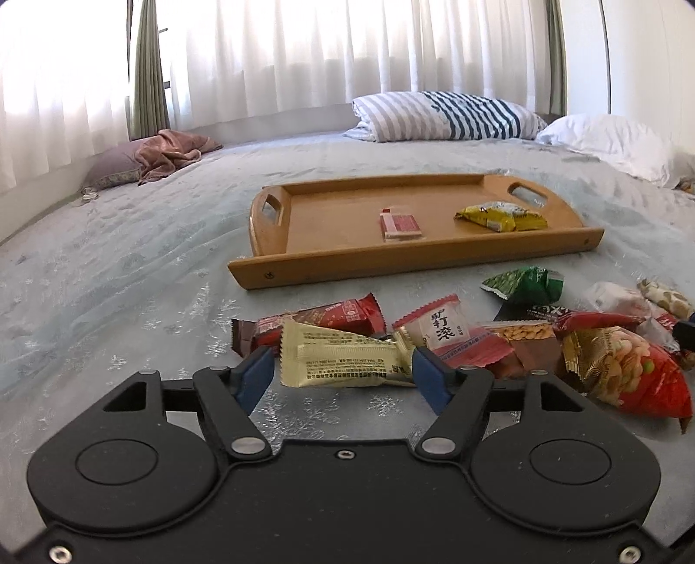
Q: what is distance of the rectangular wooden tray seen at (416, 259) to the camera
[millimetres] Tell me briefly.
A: About 260 millimetres.
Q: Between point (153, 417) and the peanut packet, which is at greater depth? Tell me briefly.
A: Looks like the peanut packet.
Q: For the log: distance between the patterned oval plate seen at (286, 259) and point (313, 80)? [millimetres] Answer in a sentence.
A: I can't see the patterned oval plate here.
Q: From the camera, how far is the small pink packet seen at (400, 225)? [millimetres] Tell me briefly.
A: 317 millimetres, roughly.
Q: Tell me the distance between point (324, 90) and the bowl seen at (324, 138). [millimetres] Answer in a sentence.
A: I'd need a view that shows the bowl, and this one doesn't.
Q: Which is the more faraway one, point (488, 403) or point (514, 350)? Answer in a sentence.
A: Point (514, 350) lies farther out.
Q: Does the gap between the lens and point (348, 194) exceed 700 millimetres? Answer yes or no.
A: No
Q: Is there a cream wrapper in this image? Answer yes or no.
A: Yes
